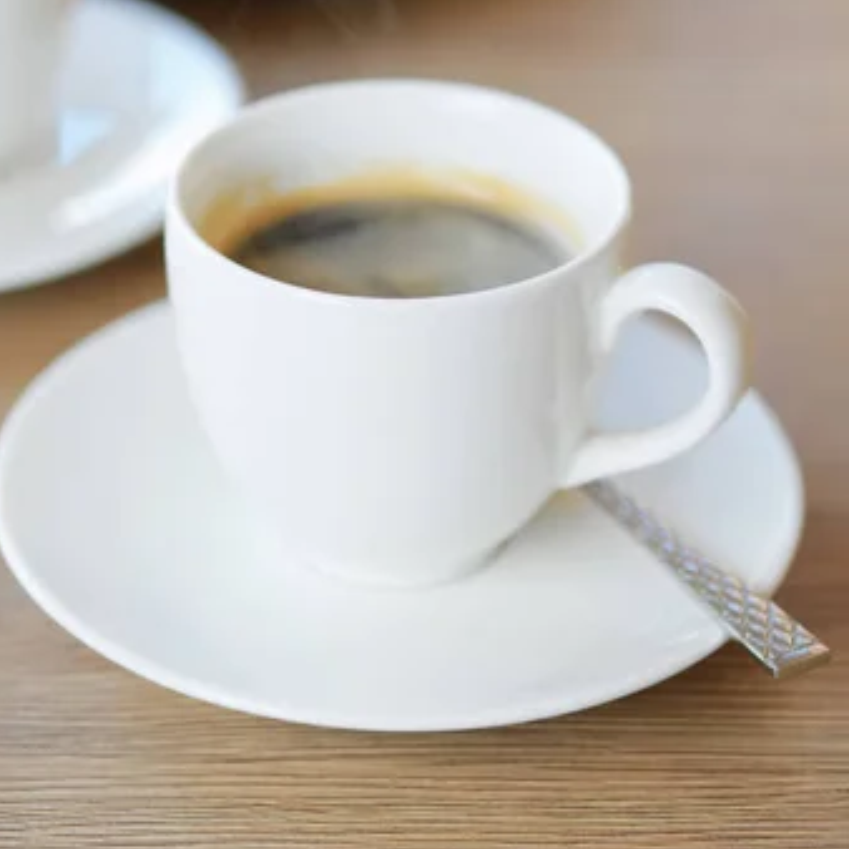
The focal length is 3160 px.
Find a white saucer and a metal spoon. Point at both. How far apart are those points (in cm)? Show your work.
White saucer: pixel (327, 639), depth ≈ 56.3 cm
Metal spoon: pixel (717, 589), depth ≈ 56.4 cm
Offset in the image plane ≈ 7.0 cm
Depth offset = 56.4 - 56.3 = 0.1 cm
Distance = √(offset in the image plane² + depth offset²) = √(7.0² + 0.1²) = 7.0 cm
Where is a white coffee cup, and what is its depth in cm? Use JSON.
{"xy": [440, 367], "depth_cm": 54.9}
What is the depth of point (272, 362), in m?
0.558
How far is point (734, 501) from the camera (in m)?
0.596
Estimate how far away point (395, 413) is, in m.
0.553
